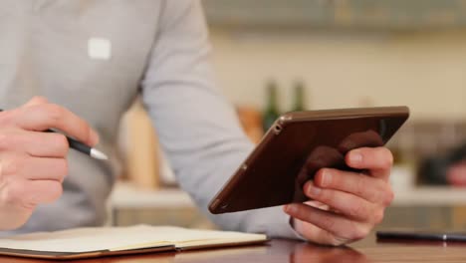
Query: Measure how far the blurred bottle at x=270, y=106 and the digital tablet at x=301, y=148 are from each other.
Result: Between the blurred bottle at x=270, y=106 and the digital tablet at x=301, y=148, the distance is 6.8 feet.
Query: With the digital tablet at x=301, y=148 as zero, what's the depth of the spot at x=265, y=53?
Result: Measured from the camera, the spot at x=265, y=53 sits behind the digital tablet at x=301, y=148 by 7.1 feet.
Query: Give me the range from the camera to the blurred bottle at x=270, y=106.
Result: The camera sees the blurred bottle at x=270, y=106 at a depth of 11.2 feet.
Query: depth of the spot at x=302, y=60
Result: The spot at x=302, y=60 is at a depth of 11.5 feet.
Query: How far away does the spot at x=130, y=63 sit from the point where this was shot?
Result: The spot at x=130, y=63 is at a depth of 5.6 feet.
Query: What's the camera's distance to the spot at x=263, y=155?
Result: Seen from the camera, the spot at x=263, y=155 lies at a depth of 4.2 feet.
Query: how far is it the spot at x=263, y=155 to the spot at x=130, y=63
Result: The distance of the spot at x=263, y=155 from the spot at x=130, y=63 is about 1.5 feet.
